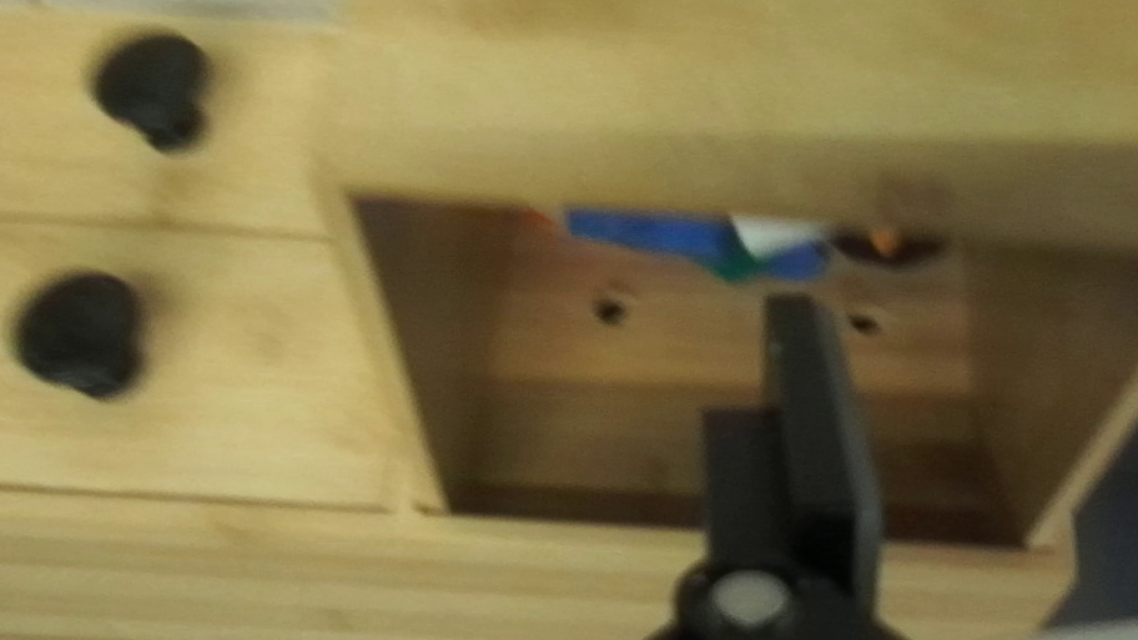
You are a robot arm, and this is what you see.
> To centre the black handle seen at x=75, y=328 in the photo, should the black handle be slid left or right, as seen from the camera?
right
> To find the round black knob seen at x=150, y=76 in a copy of this photo flipped top-to-bottom, should you look on the left or right?
left
> If a horizontal line sweeps down the photo from its top edge, which would it touch first, the black handle or the round black knob?
the round black knob
